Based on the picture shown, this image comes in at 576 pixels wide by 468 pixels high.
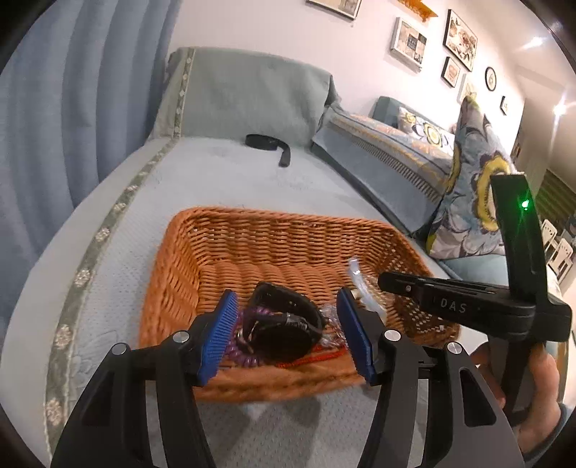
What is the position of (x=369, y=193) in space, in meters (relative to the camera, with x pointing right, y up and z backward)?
(0.244, 0.135, -0.625)

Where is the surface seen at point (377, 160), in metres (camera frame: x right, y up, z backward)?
(0.282, 0.245, -0.626)

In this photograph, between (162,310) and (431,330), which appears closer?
(162,310)

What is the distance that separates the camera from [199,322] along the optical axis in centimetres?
8.6

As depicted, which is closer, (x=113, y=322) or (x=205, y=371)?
(x=205, y=371)

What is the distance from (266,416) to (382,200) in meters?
0.57

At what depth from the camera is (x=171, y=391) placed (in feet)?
0.15

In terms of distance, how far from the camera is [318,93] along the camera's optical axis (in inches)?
35.66

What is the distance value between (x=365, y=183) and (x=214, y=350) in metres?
0.66

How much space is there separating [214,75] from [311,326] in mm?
1025

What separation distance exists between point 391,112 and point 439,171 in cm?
87.0

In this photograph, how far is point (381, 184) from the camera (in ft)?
1.94

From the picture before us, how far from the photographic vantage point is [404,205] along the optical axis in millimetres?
513

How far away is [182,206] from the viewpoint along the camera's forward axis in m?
0.34

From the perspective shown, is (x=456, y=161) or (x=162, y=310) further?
(x=456, y=161)

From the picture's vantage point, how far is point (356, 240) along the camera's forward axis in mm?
290

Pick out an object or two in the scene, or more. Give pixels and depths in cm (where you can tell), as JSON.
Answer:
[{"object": "red cord", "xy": [316, 358]}, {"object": "black strap", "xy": [268, 144], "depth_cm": 83.5}, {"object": "purple coil hair tie", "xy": [239, 351]}, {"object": "clear crinkled wrapper", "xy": [329, 313]}, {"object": "wicker basket", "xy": [252, 230], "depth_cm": 24.9}, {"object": "grey-green sofa seat", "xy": [216, 180], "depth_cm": 45.7}]

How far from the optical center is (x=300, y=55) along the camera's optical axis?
2.872 feet
